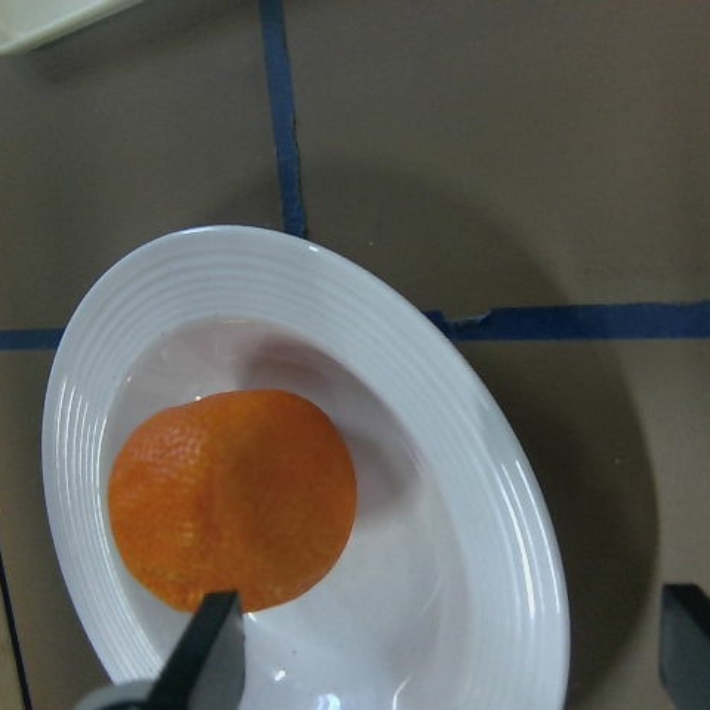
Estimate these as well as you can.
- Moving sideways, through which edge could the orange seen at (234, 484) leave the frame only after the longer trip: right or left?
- Right
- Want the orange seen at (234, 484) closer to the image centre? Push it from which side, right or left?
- Left
